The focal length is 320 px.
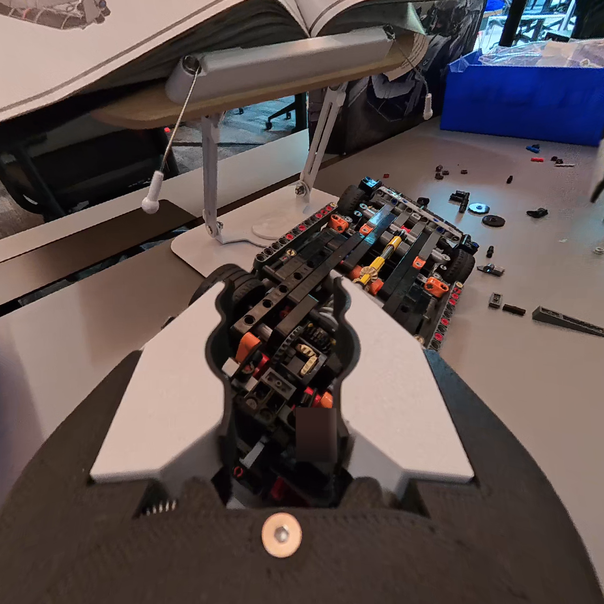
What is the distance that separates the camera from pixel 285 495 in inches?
5.69

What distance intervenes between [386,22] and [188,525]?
38.1cm

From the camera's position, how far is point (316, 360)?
0.163m

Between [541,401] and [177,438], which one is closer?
[177,438]

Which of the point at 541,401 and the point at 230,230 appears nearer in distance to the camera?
the point at 541,401

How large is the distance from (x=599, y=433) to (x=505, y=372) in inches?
2.31

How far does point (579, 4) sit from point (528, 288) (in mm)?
995

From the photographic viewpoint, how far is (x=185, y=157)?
106.85 inches

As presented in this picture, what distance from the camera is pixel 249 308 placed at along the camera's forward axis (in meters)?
0.172

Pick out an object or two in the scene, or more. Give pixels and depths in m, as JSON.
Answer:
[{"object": "dark wedge", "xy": [567, 325], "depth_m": 0.270}, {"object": "grey table", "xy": [520, 407], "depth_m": 0.220}, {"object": "stand", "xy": [274, 71], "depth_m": 0.238}, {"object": "black Lego car chassis", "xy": [376, 259], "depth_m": 0.235}]

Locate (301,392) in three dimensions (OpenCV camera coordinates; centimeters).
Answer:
(-0.1, 4.5, 15.6)

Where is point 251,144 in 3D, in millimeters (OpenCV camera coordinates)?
(-462, -1386, 2847)

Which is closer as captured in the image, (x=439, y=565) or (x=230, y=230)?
(x=439, y=565)

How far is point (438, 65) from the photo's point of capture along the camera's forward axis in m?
0.638

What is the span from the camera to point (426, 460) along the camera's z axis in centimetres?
6.4

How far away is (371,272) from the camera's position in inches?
8.66

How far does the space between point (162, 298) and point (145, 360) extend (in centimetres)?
24.4

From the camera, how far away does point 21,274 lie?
0.345 m
